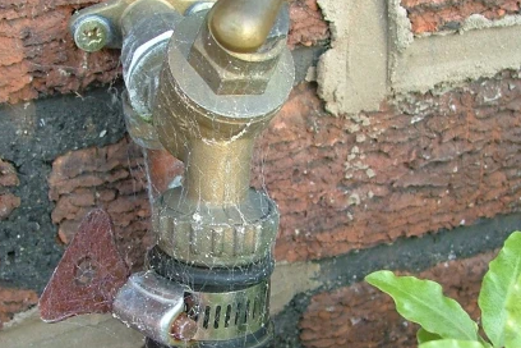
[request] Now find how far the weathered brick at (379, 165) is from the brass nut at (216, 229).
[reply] Around 0.111 metres.
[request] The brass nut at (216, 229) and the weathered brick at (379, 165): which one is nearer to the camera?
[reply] Closer: the brass nut
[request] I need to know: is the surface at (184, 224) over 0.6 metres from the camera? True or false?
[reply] false
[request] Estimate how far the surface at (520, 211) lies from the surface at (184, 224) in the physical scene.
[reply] About 0.168 metres, straight-line.
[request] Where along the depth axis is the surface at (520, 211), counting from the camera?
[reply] The surface at (520, 211) sits about 0.547 metres away.
